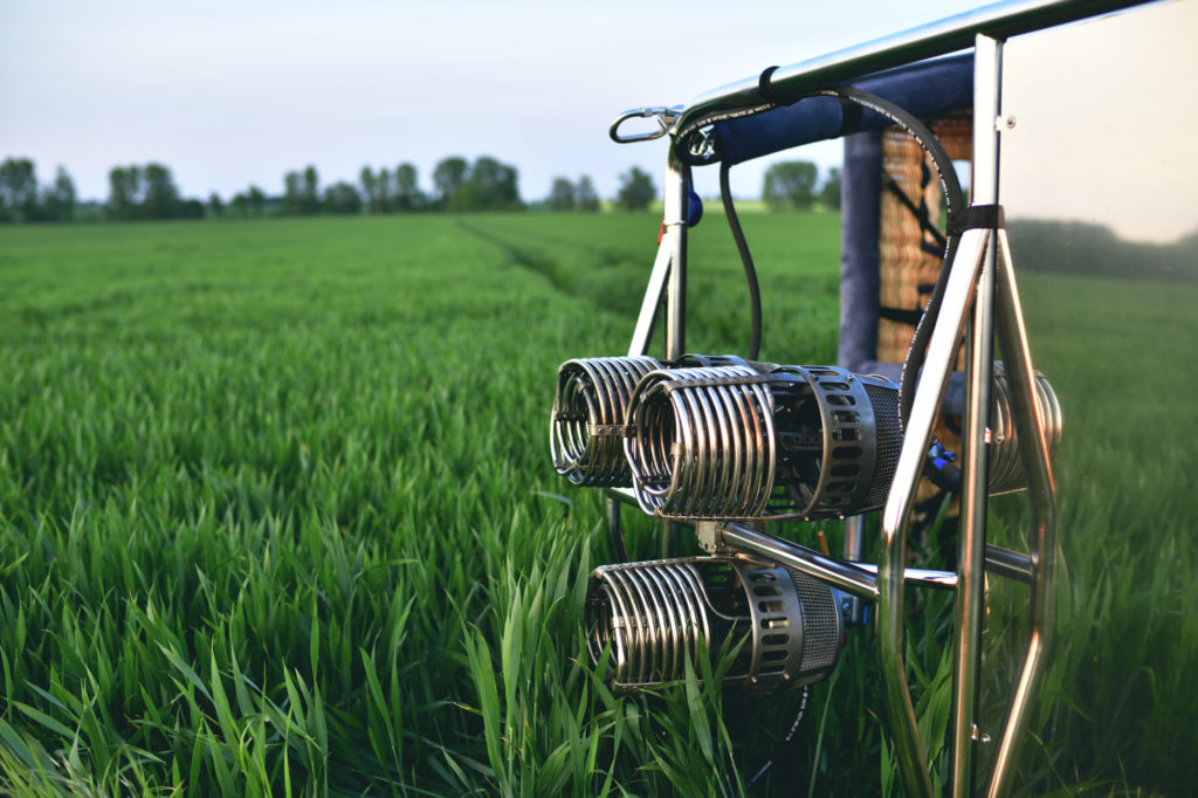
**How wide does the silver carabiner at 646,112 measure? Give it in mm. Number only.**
64

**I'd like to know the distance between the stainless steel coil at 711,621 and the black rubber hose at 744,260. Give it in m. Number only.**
0.654

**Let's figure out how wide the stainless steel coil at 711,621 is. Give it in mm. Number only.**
216

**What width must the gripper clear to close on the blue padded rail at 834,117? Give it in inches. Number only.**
3.5

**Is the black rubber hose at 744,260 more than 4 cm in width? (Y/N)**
N

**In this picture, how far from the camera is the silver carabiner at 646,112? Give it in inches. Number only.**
92.1

